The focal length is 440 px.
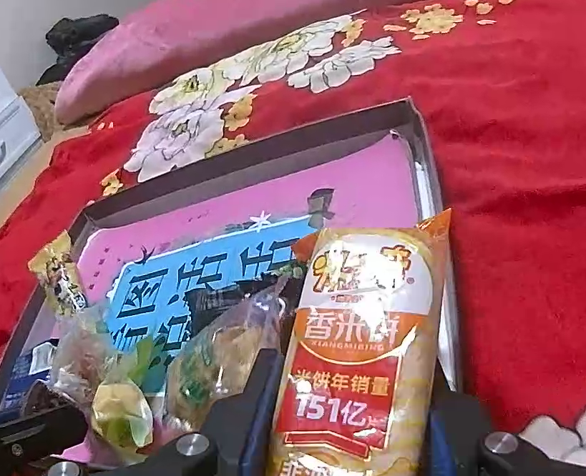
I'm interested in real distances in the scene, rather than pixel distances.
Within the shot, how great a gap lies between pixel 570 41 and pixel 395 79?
150 mm

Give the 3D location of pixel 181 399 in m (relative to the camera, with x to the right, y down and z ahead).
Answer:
(-0.040, 0.056, 0.143)

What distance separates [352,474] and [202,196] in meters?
0.28

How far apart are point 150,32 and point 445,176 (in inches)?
25.66

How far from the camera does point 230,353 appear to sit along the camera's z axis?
5.50 inches

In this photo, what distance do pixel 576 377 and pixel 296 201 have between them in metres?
0.20

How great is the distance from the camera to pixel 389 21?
431 mm

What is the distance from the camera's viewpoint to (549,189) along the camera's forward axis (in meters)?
0.19

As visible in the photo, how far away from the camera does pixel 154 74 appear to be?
674 millimetres

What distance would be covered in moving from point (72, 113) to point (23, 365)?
0.74 m

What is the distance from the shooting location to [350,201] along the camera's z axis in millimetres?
263

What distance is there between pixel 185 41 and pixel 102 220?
394 millimetres

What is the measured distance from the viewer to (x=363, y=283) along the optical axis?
106mm

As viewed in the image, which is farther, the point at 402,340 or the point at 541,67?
the point at 541,67

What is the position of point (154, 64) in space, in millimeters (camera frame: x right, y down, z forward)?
(-237, -286, 667)

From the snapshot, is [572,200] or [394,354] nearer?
[394,354]

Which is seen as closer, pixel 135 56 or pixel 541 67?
pixel 541 67

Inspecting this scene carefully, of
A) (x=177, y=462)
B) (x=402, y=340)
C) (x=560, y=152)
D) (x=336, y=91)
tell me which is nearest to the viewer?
(x=177, y=462)

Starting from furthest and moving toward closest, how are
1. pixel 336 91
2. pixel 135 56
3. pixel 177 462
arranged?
1. pixel 135 56
2. pixel 336 91
3. pixel 177 462

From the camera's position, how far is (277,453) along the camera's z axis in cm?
9.0

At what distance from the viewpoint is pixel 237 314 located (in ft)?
0.49

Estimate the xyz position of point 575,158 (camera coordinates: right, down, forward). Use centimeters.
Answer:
(14.9, -4.4, 19.6)

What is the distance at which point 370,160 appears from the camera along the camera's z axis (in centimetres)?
27.8
